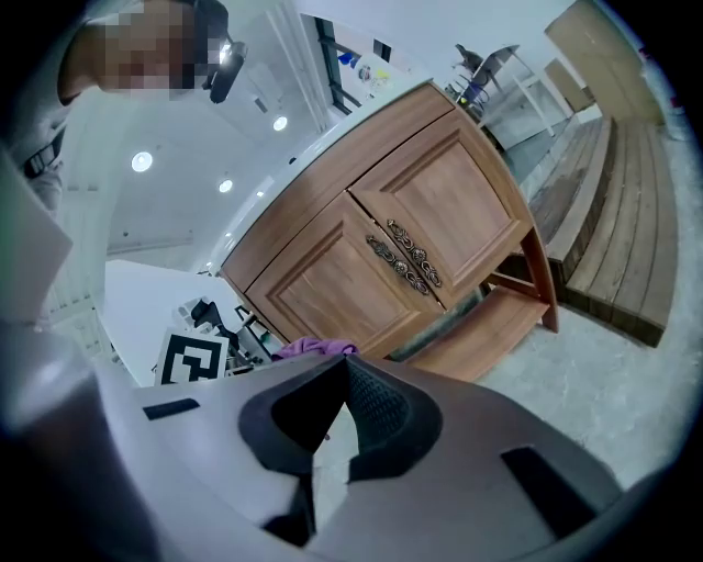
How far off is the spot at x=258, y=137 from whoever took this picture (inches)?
148.6

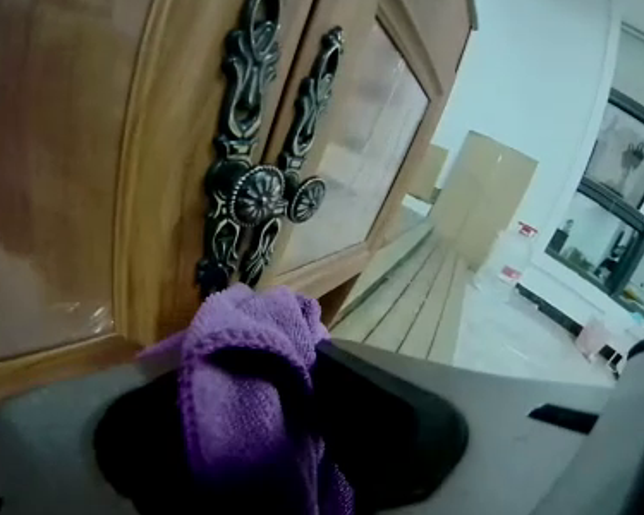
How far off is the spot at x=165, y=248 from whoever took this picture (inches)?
3.3

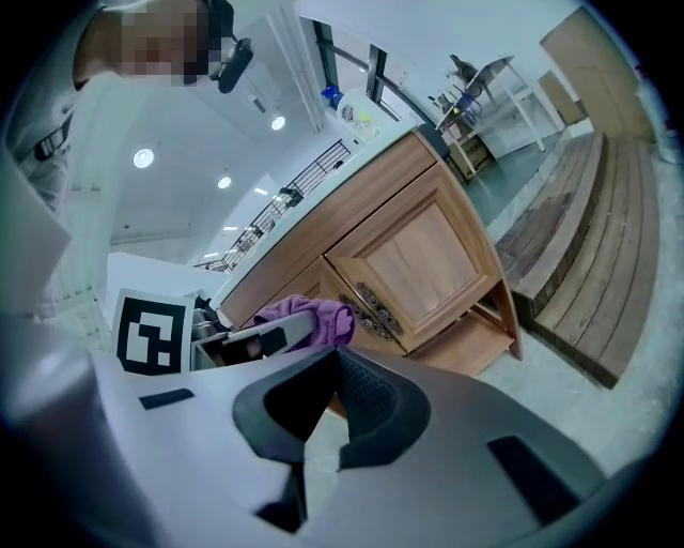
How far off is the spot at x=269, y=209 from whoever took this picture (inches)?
225.9

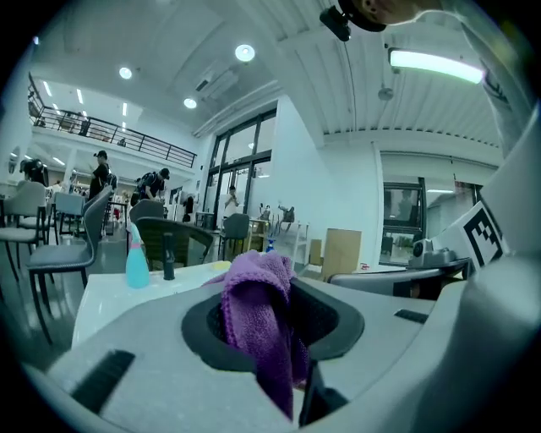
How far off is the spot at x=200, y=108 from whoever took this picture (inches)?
147.1

